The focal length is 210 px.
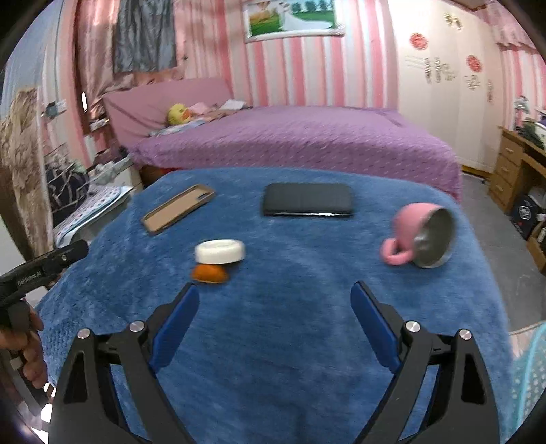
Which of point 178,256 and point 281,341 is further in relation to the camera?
point 178,256

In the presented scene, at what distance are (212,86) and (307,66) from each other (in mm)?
1269

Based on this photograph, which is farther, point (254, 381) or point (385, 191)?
point (385, 191)

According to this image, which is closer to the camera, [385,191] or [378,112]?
[385,191]

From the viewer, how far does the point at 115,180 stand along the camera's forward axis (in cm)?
111.6

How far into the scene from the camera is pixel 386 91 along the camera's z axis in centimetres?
201.6

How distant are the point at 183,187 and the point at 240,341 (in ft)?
1.24

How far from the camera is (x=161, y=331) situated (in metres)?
0.07

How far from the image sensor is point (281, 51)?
2.09 metres

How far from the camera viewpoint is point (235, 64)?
7.684 ft

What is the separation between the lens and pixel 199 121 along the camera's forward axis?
5.503ft

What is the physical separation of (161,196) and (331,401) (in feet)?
1.56

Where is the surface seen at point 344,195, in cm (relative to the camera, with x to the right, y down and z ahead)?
(12.0, -5.0, 34.1)

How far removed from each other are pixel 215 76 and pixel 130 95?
1.60 m

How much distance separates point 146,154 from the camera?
1.21m

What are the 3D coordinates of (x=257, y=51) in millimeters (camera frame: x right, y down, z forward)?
(-228, -2374, 2156)

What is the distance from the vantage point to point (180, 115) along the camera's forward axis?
1614mm
